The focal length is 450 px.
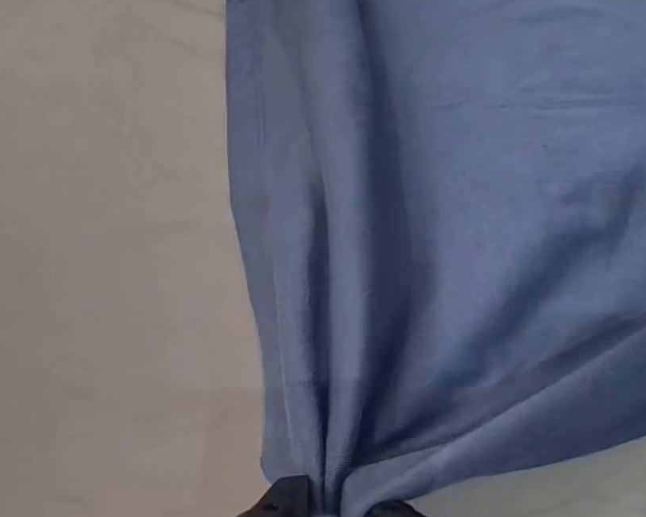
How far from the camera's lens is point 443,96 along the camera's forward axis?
216 mm

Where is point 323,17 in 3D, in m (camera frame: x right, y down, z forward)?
(0.000, -0.132, 0.227)

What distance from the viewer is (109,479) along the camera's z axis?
0.14 m

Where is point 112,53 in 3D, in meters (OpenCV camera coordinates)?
(-0.150, -0.149, 0.283)

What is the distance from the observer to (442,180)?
0.622 ft

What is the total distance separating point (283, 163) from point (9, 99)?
262mm

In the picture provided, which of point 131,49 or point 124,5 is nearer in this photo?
point 131,49

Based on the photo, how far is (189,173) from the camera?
0.21 metres

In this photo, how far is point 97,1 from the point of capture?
0.34m

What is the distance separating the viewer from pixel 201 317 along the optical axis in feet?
0.55

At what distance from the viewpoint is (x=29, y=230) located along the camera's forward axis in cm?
20.9

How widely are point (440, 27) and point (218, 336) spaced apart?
21.3cm

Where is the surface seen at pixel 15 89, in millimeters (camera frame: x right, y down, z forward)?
(-243, -138, 292)

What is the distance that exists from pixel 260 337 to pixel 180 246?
57 mm

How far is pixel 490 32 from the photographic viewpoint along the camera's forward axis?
236 millimetres

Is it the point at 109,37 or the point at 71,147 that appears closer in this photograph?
the point at 71,147

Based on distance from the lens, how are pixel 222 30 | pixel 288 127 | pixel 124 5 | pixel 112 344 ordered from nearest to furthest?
pixel 112 344 < pixel 288 127 < pixel 222 30 < pixel 124 5

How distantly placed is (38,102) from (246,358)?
25.7 centimetres

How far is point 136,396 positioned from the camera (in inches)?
6.16

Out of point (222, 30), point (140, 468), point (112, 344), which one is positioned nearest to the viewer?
point (140, 468)

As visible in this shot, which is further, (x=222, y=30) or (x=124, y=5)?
(x=124, y=5)

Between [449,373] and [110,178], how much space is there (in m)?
0.19

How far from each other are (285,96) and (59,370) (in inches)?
6.43
